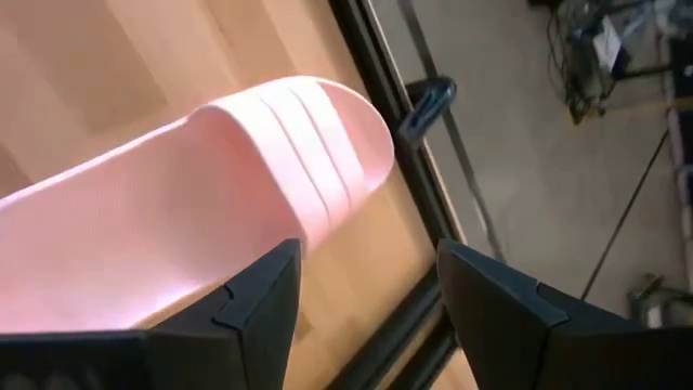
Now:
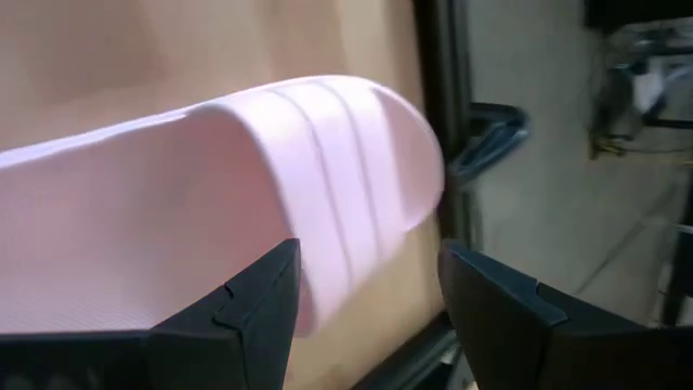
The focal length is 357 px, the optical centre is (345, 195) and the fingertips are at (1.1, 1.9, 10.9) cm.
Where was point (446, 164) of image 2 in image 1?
[394, 131]
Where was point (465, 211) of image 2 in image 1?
[424, 165]
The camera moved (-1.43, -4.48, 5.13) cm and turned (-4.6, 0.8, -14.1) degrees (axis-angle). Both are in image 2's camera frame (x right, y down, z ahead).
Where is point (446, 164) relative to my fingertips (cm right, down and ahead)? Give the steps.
Same point in image 1: (394, 131)
Lens distortion: small
Without the rotation = (394, 131) rotated by (4.6, -0.8, 14.1) degrees = (408, 115)
Disparity in y = 115 − 164 = -49 px
Pixels from centre = 115 − 195 = -80 px
Depth = (focal length × move down − pixels from centre × move ahead) ÷ disparity = (357 × (-4.48) − (-80) × 5.13) ÷ (-49) = (-1599.36 − (-410.4)) ÷ (-49) = -1188.96 ÷ (-49) = 24.3 cm
Right of the camera = (x − centre x) × depth ÷ focal length = (446 − 345) × 24.3 ÷ 357 = 6.9 cm
Down from the camera = (y − centre y) × depth ÷ focal length = (164 − 195) × 24.3 ÷ 357 = -2.1 cm
Offset = (right, down, depth) − fingertips = (6.9, -2.1, 24.3) − (1.1, 1.9, 10.9) = (5.8, -4.0, 13.4) cm
Would the fingertips close on that exact spot? no
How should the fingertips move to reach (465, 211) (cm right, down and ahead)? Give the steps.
Same point in image 1: (424, 165)
Lens distortion: small
Without the rotation = (424, 165) rotated by (4.6, -0.8, 14.1) degrees = (428, 156)
Disparity in y = 156 − 211 = -55 px
Pixels from centre = 156 − 195 = -39 px
Depth = (focal length × move down − pixels from centre × move ahead) ÷ disparity = (357 × (-4.48) − (-39) × 5.13) ÷ (-55) = (-1599.36 − (-200.07)) ÷ (-55) = -1399.29 ÷ (-55) = 25.4 cm
Right of the camera = (x − centre x) × depth ÷ focal length = (465 − 345) × 25.4 ÷ 357 = 8.5 cm
Down from the camera = (y − centre y) × depth ÷ focal length = (211 − 195) × 25.4 ÷ 357 = 1.1 cm
Offset = (right, down, depth) − fingertips = (8.5, 1.1, 25.4) − (1.1, 1.9, 10.9) = (7.4, -0.8, 14.5) cm
Would the fingertips close on that exact spot? no
